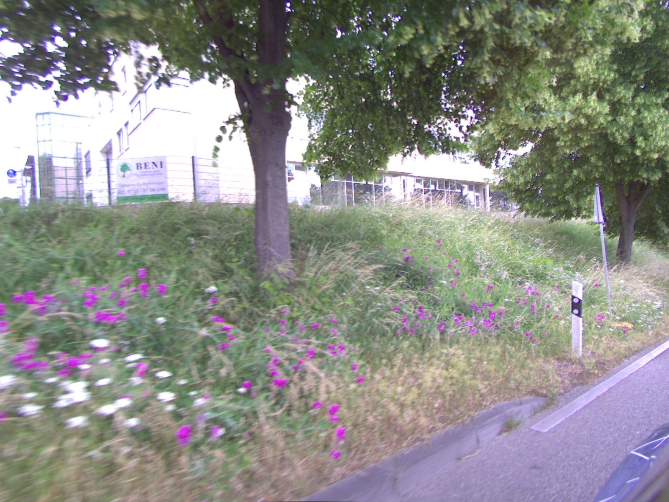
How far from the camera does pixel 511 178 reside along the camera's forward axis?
47.0 ft

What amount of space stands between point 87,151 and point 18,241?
129 feet

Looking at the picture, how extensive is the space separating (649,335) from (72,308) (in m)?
9.00

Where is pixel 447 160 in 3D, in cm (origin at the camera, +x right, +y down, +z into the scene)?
(836, -649, 3126)

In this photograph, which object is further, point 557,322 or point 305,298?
point 557,322

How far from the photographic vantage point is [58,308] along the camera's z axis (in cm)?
325

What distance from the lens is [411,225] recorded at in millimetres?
10468

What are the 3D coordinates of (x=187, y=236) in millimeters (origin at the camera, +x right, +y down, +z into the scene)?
(-2418, -227, 6669)

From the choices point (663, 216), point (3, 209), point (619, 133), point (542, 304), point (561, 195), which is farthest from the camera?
point (663, 216)

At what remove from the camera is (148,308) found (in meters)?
4.44

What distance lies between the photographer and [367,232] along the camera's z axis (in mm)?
8544

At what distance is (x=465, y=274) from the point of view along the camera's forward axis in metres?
8.60

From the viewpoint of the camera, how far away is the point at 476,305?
20.1 ft

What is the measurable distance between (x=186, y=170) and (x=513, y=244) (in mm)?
12802

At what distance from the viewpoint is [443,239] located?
419 inches

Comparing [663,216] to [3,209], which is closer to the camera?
[3,209]

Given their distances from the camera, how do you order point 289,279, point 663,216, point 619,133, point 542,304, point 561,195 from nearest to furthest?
point 289,279 < point 542,304 < point 619,133 < point 561,195 < point 663,216

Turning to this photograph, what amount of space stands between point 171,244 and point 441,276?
4.97 metres

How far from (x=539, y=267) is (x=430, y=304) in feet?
17.3

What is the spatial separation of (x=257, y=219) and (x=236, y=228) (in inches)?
68.7

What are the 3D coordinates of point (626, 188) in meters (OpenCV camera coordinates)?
(11.38, -2.35, 16.90)

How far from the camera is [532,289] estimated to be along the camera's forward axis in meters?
9.19
